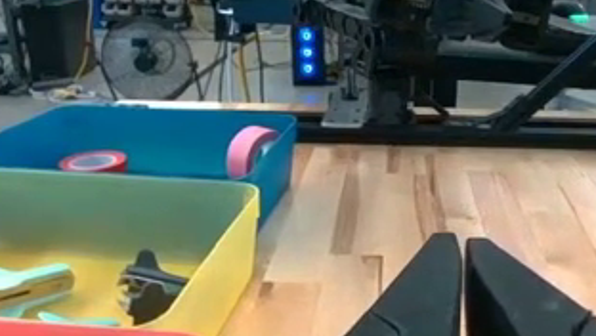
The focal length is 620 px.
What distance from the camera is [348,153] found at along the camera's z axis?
1.687 ft

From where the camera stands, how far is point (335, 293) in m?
0.358

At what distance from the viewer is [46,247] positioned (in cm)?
43.1

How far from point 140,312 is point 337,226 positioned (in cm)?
13.5

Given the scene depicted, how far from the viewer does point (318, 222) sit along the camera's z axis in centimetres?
42.6

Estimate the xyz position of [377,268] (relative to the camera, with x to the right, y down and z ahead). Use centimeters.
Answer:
(4.9, 6.1, 37.6)

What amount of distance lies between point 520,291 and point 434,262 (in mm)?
16

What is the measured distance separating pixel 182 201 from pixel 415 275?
1.041 ft

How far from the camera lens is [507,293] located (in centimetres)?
7.8

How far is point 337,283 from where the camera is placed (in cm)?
36.7

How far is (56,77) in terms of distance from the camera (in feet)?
10.881

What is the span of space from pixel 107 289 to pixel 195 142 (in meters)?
0.162

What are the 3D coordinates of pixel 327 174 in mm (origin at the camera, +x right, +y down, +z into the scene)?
(25, 5, 487)

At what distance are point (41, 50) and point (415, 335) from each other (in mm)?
3486

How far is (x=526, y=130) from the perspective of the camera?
0.525 metres

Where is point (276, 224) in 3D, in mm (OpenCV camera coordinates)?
(-13, 38, 427)

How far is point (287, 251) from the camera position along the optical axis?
0.400 metres
